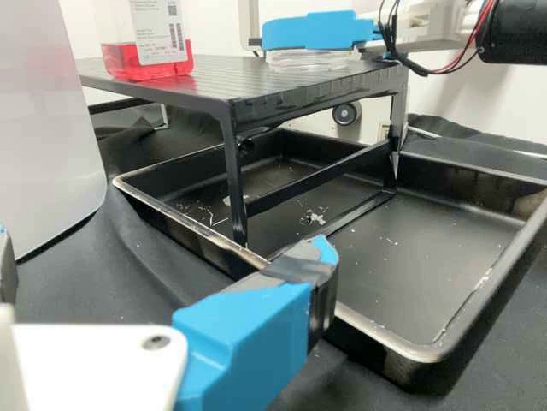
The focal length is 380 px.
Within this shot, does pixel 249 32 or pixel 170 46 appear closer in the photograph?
pixel 170 46

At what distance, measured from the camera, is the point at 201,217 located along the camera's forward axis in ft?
1.444

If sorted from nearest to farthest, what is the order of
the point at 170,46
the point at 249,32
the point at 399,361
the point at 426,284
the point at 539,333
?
1. the point at 399,361
2. the point at 539,333
3. the point at 426,284
4. the point at 170,46
5. the point at 249,32

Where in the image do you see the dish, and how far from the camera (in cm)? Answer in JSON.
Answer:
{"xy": [308, 58], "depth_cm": 37.1}

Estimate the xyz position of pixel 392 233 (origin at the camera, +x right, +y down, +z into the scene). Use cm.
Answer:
(12.4, 2.7, 39.4)

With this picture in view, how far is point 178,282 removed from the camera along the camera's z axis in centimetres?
30.7

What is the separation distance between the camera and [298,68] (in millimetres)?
375

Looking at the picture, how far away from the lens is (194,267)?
0.352 m

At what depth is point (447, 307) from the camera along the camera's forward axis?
296 millimetres

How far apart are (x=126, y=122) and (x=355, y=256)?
0.666 meters

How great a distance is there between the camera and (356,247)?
374 mm

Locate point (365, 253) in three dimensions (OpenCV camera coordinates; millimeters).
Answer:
(89, 44, 365)

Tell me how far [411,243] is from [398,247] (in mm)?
16

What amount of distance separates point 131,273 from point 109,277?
0.73 inches

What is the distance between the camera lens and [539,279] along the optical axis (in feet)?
1.050

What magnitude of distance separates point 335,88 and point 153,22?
186 mm

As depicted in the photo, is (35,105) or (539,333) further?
(35,105)

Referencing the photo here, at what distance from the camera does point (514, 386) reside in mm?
233
